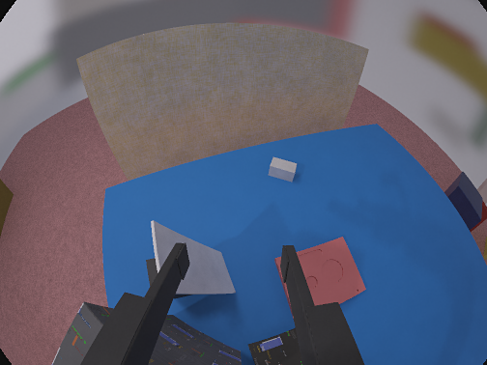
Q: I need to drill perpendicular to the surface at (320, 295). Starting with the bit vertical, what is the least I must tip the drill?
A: around 0°
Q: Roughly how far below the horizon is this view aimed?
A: around 50°
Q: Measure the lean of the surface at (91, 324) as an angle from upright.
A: around 90°
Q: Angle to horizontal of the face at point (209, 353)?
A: around 90°
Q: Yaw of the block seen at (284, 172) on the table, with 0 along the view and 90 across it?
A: around 72°
